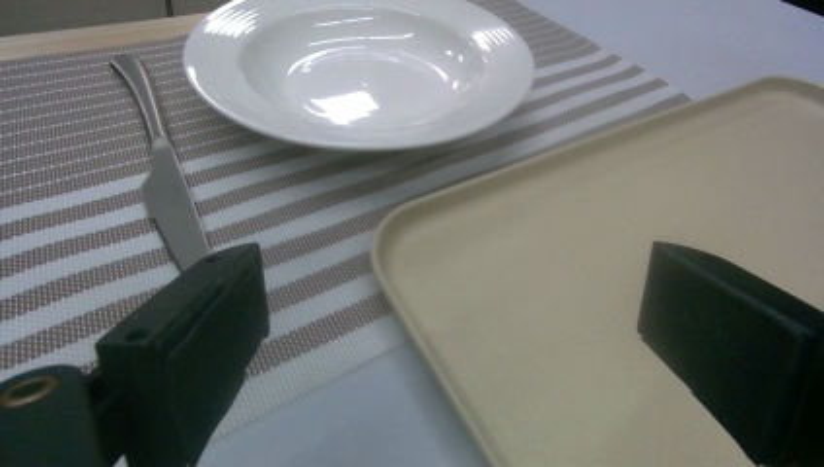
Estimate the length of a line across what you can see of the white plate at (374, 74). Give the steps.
Real size ≈ 19.6 cm
Edges: (187, 74), (531, 74)
Size in the image = 531 − 187 = 344 px
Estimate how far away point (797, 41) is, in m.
0.407
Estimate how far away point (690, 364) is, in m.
0.080
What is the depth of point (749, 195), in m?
0.247
